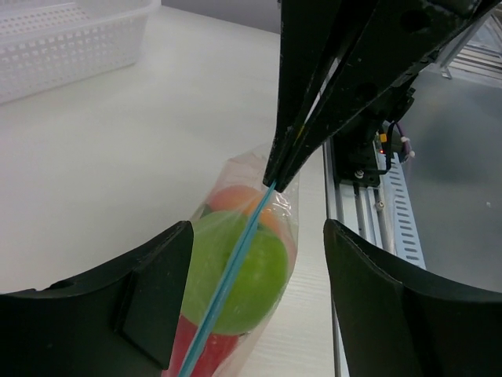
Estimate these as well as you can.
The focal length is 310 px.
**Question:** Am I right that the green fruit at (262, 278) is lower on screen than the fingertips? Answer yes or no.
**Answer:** Yes.

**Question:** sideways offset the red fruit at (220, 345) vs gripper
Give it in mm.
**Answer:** Left 22 millimetres.

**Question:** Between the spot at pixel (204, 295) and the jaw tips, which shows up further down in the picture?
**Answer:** The spot at pixel (204, 295).

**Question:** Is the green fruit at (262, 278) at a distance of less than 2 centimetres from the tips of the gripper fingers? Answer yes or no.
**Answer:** No.

